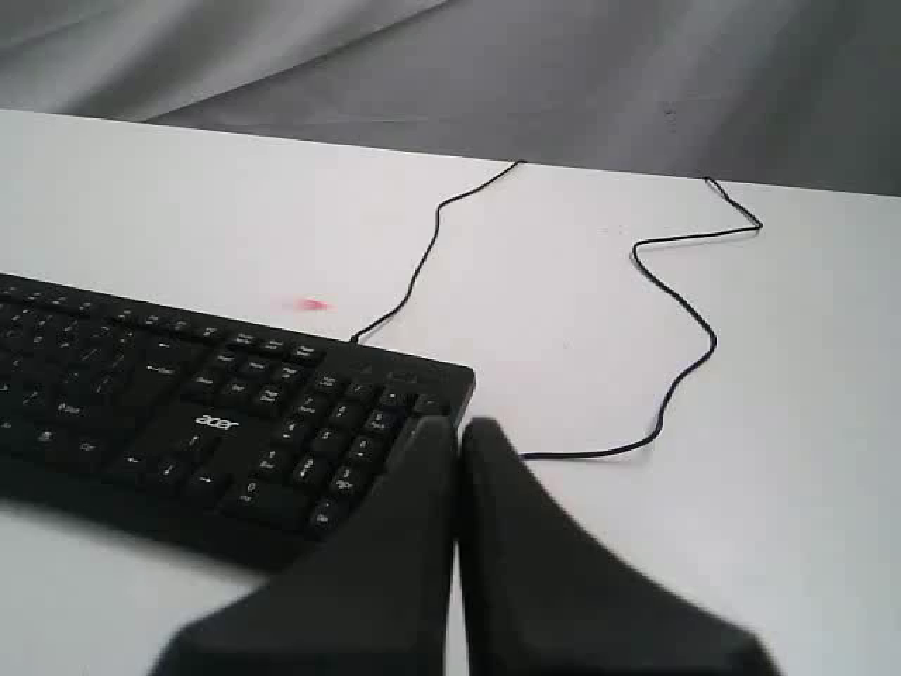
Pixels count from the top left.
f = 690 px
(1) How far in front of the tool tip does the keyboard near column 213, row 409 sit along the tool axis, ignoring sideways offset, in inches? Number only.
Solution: 8.4
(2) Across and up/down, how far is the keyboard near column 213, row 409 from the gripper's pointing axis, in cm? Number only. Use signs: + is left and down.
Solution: 11.9, 9.7
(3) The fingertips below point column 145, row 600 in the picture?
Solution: no
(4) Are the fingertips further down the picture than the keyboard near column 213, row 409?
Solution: yes
